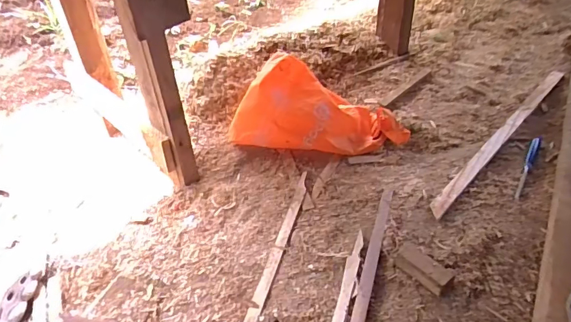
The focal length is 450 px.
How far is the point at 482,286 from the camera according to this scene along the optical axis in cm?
83.2

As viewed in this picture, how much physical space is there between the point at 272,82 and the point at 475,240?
602 millimetres

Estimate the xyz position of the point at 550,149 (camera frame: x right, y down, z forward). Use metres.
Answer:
(0.657, -0.027, 1.115)

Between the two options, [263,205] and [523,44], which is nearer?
[263,205]

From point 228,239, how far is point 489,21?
1.360 metres

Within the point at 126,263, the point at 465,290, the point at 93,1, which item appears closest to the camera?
the point at 465,290

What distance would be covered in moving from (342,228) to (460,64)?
89.1 centimetres

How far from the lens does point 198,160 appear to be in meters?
1.160

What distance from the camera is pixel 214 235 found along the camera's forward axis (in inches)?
39.14

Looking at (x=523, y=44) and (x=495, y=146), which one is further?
(x=523, y=44)

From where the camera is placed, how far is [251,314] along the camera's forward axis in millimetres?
827

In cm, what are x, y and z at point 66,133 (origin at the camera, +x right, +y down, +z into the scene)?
(-109.2, -13.7, 225.1)

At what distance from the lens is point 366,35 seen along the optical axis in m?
1.549

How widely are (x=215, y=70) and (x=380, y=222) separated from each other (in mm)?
625

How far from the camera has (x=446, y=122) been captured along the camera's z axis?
1265 millimetres

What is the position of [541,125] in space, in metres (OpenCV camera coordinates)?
(0.690, -0.096, 1.212)

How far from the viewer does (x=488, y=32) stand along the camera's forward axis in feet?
5.510

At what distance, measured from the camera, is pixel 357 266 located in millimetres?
884

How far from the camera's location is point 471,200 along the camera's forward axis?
100.9 centimetres

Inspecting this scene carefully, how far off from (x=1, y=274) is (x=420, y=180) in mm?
985

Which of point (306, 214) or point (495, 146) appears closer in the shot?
point (306, 214)

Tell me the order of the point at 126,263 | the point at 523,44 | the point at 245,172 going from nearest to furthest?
the point at 126,263 < the point at 245,172 < the point at 523,44

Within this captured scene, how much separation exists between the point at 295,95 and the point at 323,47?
36.9cm
